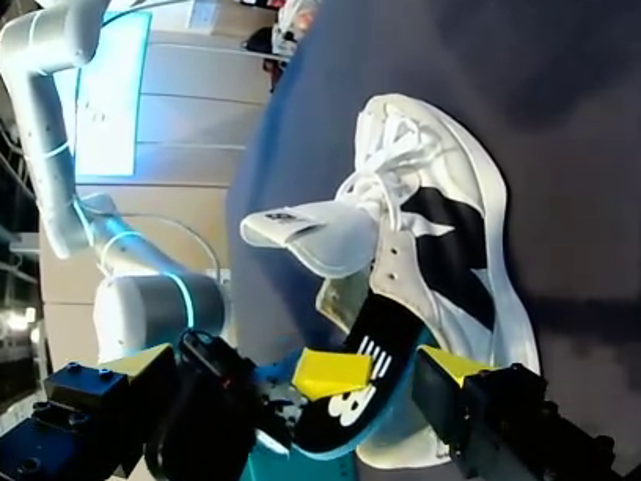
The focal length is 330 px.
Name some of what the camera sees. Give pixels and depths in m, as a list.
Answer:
- insole (351, 396): 0.161 m

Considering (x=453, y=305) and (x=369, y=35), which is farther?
(x=369, y=35)

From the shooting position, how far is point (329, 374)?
0.551 feet

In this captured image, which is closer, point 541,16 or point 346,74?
point 541,16

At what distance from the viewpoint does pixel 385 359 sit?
0.547ft

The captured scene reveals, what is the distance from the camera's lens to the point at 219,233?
2257 millimetres

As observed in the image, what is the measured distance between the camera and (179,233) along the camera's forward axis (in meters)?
2.12

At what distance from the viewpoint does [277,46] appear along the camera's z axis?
2.28 m

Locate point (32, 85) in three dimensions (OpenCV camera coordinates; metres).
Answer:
(-0.467, -0.251, 0.343)

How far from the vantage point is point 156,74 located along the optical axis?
7.392 ft

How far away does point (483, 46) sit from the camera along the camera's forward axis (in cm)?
21.2

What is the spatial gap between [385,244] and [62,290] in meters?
2.37

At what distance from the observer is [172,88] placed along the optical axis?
2303mm

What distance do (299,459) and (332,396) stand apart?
267 mm

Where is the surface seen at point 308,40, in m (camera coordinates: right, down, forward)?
(-0.015, -0.348, 0.503)

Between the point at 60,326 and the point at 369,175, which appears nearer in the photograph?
the point at 369,175

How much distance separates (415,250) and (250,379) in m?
0.13

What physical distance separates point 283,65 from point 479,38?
269.4 centimetres
